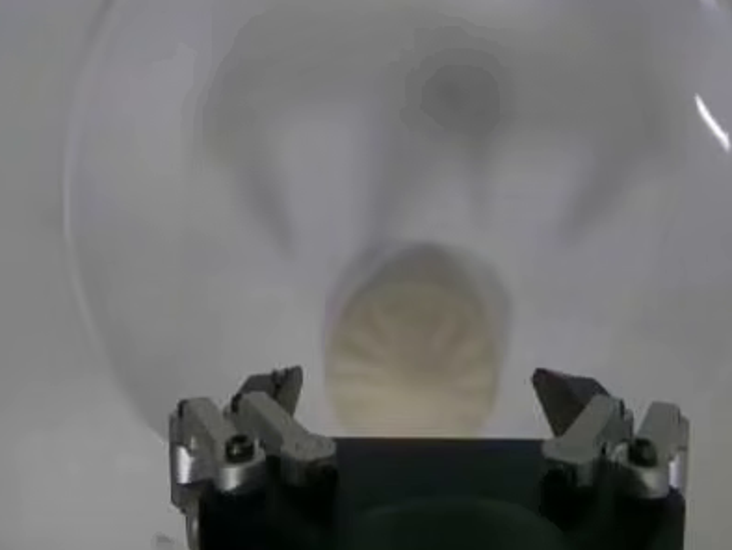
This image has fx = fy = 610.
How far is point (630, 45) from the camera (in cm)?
28.9
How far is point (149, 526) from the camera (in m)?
0.287
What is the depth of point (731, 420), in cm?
32.7
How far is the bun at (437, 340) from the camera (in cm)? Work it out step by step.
Physical size ≈ 8.8 cm
Edges: (326, 340), (504, 340)
Apparent size = 504 − 326 = 178 px
Depth = focal length × physical size / apparent size = 610 × 8.8 / 178 = 30.2 cm
